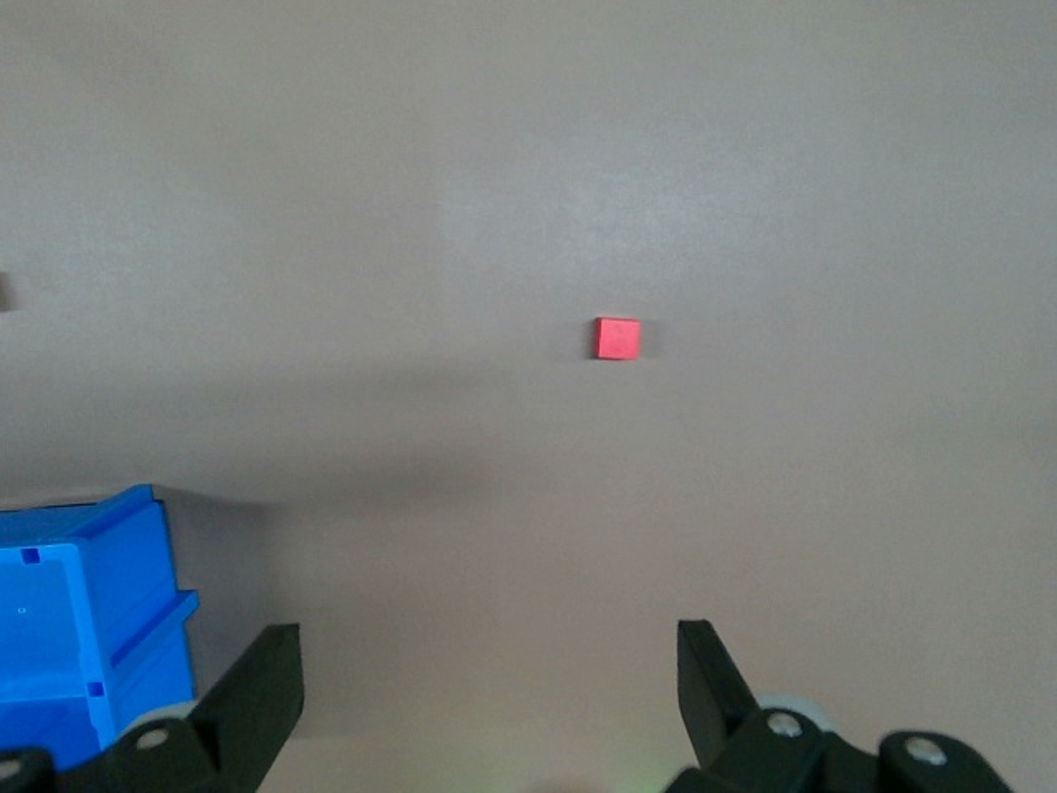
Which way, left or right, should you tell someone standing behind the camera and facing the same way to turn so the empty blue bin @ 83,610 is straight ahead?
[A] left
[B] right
A
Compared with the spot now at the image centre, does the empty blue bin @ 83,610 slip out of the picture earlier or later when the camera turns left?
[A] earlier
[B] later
B
